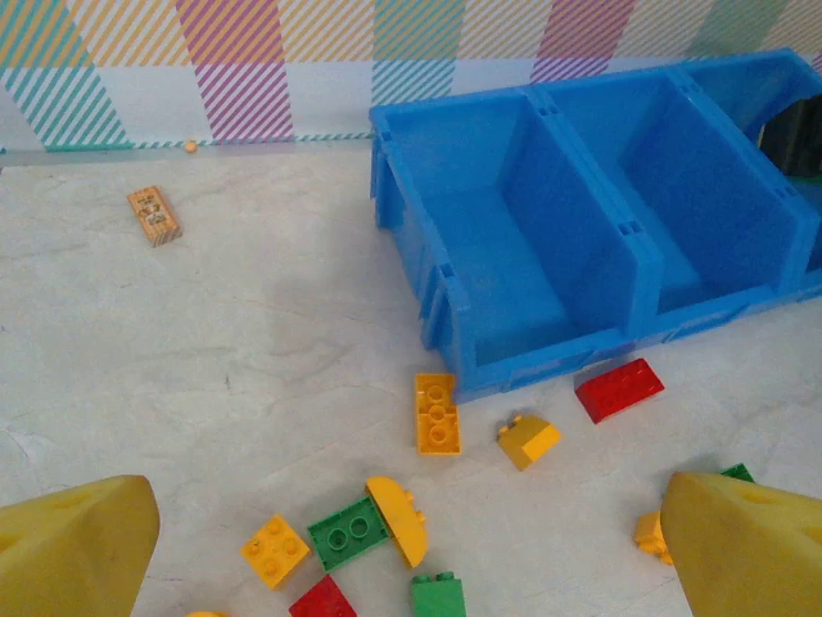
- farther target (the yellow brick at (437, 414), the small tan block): the small tan block
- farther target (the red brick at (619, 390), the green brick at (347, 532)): the red brick
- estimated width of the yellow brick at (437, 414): 3.3 centimetres
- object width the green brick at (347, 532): 3.0 centimetres
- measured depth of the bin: 37.7 centimetres
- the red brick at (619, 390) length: 6.3 centimetres
